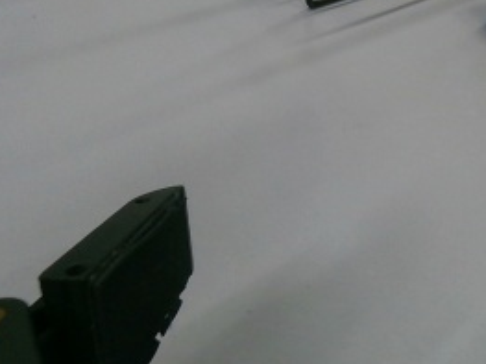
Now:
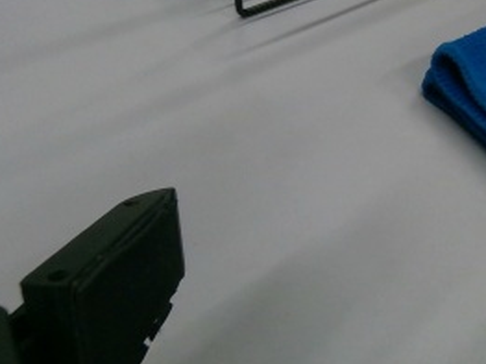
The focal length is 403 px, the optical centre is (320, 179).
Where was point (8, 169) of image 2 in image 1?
[108, 134]
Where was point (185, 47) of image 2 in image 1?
[260, 33]
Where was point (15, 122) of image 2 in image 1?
[112, 94]
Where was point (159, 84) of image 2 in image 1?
[239, 64]
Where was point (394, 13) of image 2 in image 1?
[454, 8]
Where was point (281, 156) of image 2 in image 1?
[359, 130]
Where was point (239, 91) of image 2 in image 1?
[313, 72]
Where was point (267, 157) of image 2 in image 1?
[345, 132]
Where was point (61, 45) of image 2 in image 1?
[148, 29]
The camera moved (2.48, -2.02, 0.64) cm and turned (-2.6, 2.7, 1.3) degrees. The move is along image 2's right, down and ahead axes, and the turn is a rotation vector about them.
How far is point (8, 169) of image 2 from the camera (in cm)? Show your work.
In image 1: (108, 134)
Lens distortion: small
With the camera's turn undone = (108, 134) rotated by (2.6, -2.7, -1.3) degrees = (81, 119)
Shift in x = 81 - 8 = 73 px
Pixels from centre = 81 - 320 = -239 px
Depth = (focal length * move right - pixels from centre * move ahead) / shift = (403 * 2.48 - (-239) * 0.64) / 73 = (999.44 - (-152.96)) / 73 = 1152.4 / 73 = 15.8 cm
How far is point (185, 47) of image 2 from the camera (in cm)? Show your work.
In image 1: (260, 33)
Lens distortion: small
With the camera's turn undone = (260, 33) rotated by (2.6, -2.7, -1.3) degrees = (236, 12)
Shift in x = 236 - 185 = 51 px
Pixels from centre = 236 - 320 = -84 px
Depth = (focal length * move right - pixels from centre * move ahead) / shift = (403 * 2.48 - (-84) * 0.64) / 51 = (999.44 - (-53.76)) / 51 = 1053.2 / 51 = 20.7 cm
